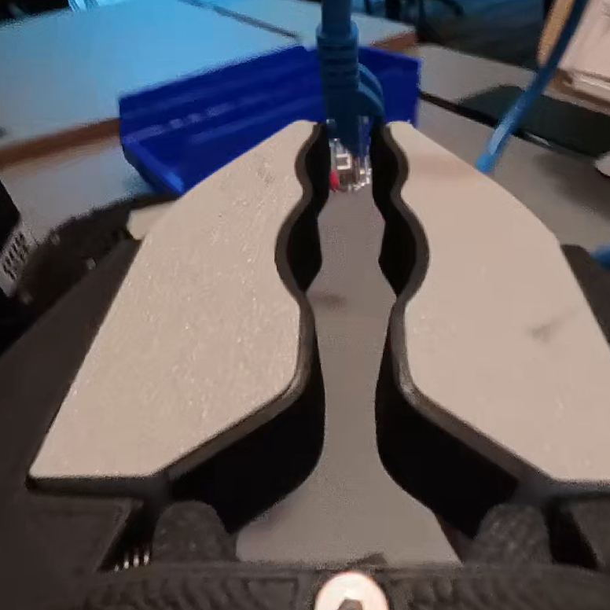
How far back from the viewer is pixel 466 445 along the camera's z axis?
7.0 centimetres

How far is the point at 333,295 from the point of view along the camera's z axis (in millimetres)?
514

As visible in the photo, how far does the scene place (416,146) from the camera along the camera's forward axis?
11.3cm

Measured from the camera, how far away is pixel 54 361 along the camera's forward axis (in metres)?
0.082

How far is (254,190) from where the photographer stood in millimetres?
105

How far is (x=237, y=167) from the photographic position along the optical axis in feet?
0.364

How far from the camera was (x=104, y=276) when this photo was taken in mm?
92

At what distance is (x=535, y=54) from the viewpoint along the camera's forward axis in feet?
9.810

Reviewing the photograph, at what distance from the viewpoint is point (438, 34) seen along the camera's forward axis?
3.555 meters
